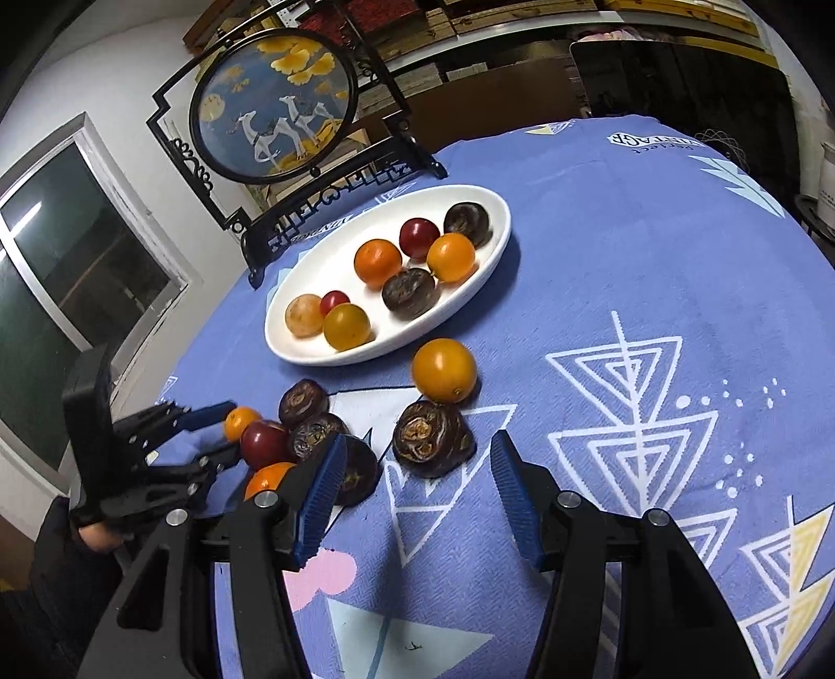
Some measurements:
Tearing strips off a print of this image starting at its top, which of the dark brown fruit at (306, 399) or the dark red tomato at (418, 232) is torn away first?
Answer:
the dark red tomato
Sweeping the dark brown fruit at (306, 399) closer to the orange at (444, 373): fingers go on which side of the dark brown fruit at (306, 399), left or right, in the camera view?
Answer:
left
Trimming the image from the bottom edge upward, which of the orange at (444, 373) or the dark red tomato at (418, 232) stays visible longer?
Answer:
the dark red tomato
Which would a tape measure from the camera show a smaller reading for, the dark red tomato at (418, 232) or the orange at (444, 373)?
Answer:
the orange
